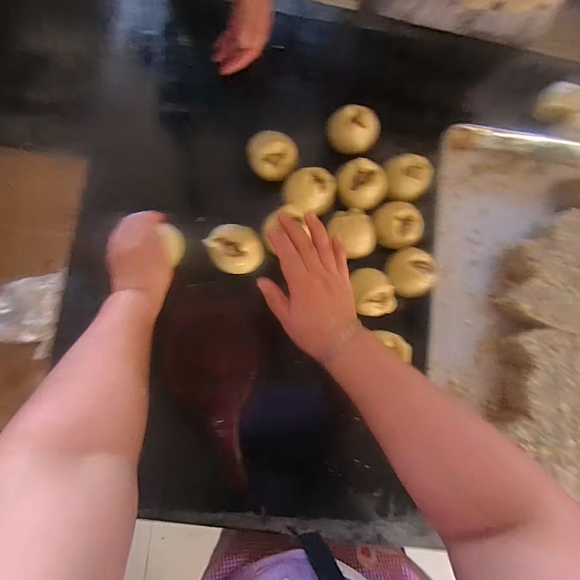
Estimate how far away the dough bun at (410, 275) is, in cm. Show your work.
Endpoints: (385, 273), (435, 273)
Actual size ≈ 7.9 cm
Size in pixels = 435 − 385 = 50 px
Focal length ≈ 320 px
Depth = focal length × actual size / size in pixels = 320 × 7.9 / 50 = 50.6 cm
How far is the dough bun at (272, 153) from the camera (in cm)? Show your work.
Endpoints: (246, 155), (298, 155)
Actual size ≈ 8.2 cm
Size in pixels = 298 − 246 = 52 px
Depth = focal length × actual size / size in pixels = 320 × 8.2 / 52 = 50.5 cm
